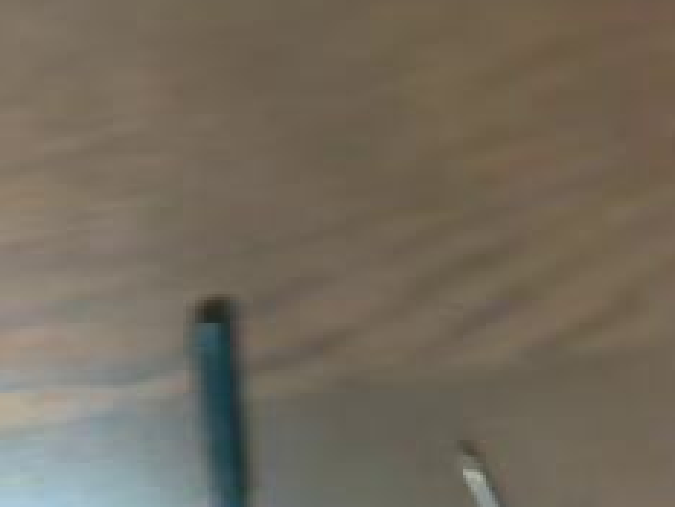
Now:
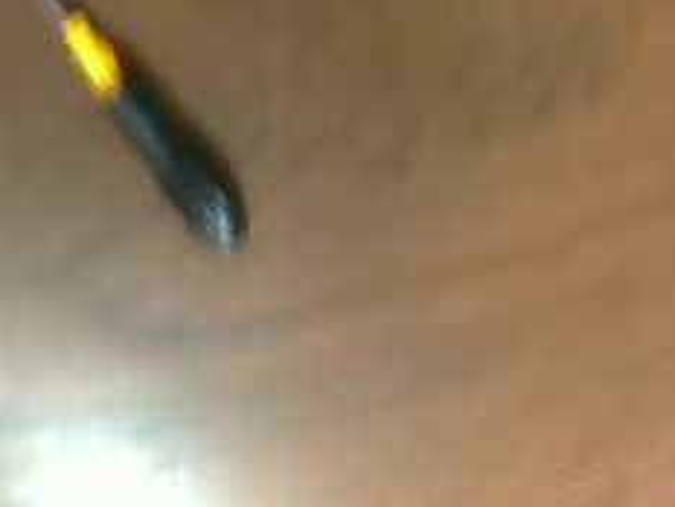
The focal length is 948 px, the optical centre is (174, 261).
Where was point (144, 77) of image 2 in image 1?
out of view
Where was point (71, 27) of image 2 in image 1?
out of view
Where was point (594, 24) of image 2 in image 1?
out of view
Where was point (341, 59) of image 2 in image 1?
out of view
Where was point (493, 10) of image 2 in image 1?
out of view
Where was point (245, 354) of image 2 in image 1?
out of view
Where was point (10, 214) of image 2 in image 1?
out of view
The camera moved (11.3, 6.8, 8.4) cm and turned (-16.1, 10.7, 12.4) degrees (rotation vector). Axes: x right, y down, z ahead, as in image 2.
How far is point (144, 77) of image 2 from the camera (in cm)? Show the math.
In image 1: out of view, so can't triangulate
Depth by eye ≈ 35.0 cm
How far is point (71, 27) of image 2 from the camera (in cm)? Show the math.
In image 1: out of view, so can't triangulate
Depth by eye ≈ 33.7 cm
